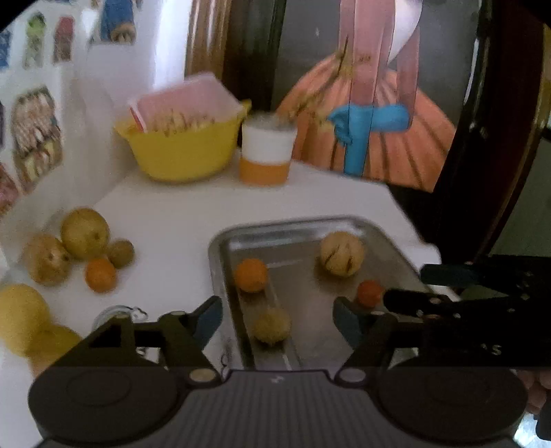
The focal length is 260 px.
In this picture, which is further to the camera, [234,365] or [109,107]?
[109,107]

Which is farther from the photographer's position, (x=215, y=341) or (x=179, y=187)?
(x=179, y=187)

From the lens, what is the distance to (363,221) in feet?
1.023

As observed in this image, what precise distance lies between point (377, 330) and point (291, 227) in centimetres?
21.1

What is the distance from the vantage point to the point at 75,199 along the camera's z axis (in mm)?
253

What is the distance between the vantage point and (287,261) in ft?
0.859

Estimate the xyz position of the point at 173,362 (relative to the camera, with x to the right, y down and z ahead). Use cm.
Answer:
(-2.9, 3.5, 6.2)

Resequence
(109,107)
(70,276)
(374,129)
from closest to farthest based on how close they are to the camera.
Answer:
(70,276)
(109,107)
(374,129)

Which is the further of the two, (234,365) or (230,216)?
(230,216)

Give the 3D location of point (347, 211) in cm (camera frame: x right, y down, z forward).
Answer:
(10.5, -4.0, 37.1)

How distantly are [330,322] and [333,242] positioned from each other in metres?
0.076

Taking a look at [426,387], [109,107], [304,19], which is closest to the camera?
[426,387]

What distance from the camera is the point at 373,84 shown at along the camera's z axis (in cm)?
57.9

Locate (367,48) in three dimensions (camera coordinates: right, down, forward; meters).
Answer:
(0.245, -0.511, 0.516)

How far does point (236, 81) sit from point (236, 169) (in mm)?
304

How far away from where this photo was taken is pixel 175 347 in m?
0.070

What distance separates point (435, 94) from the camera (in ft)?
1.871

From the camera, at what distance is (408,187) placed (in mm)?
767

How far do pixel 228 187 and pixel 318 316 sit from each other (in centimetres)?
24.4

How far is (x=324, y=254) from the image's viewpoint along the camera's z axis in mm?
244

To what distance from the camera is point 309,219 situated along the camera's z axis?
0.303 metres

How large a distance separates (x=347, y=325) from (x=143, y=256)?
21.2 centimetres

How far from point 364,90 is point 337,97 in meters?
0.081
